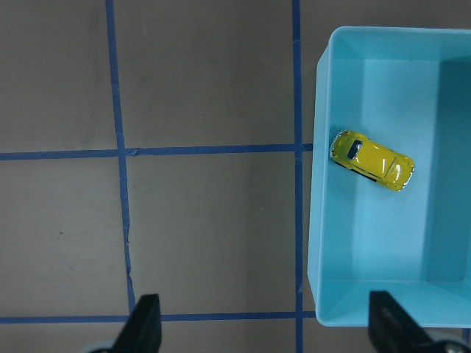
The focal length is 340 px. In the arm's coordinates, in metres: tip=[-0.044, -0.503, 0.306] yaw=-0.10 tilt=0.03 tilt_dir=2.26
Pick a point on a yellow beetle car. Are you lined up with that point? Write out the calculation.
Yellow beetle car: pixel (386, 167)
Where the gripper would land: (251, 202)
Offset right in the image ≈ 0.169 m
Offset up in the image ≈ 0.046 m
Image right, in the arm's axes = (cos(yaw), sin(yaw)) = (cos(-0.10), sin(-0.10)) = (0.995, -0.100)
Image up, in the arm's axes = (-sin(yaw), cos(yaw)) = (0.100, 0.995)
Move = offset right * image right + offset up * image up = 0.169 * (0.995, -0.100) + 0.046 * (0.100, 0.995) = (0.173, 0.029) m
Target = tip + move = (-0.044, -0.503) + (0.173, 0.029) = (0.129, -0.474) m
Distance to move = sqrt(0.173^2 + 0.029^2) = 0.175 m
Lined up (within 0.02 m)? 0.175 >= 0.02, so no
